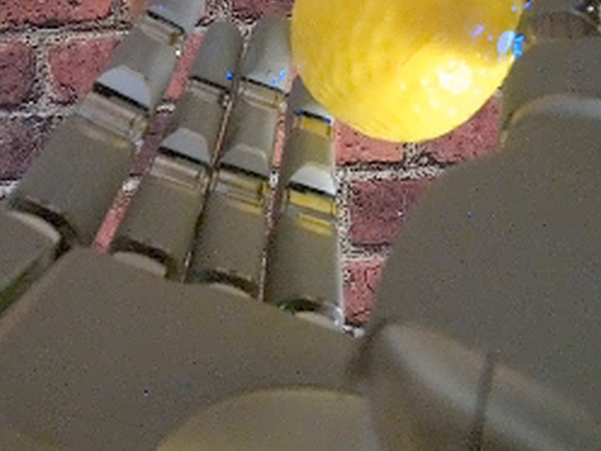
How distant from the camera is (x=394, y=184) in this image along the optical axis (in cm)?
51.8

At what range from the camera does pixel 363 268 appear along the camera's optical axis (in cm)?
52.3

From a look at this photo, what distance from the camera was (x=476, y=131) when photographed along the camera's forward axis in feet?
1.68

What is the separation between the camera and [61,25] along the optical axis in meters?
0.49

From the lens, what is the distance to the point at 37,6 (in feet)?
1.60

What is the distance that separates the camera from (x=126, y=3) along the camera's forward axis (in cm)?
49.2

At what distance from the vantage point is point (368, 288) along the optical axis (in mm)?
523

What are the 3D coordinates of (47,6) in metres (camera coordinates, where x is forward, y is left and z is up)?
(0.488, 0.246, 0.197)

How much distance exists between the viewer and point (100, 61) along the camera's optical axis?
49.7 cm

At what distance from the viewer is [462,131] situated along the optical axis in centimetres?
51.3
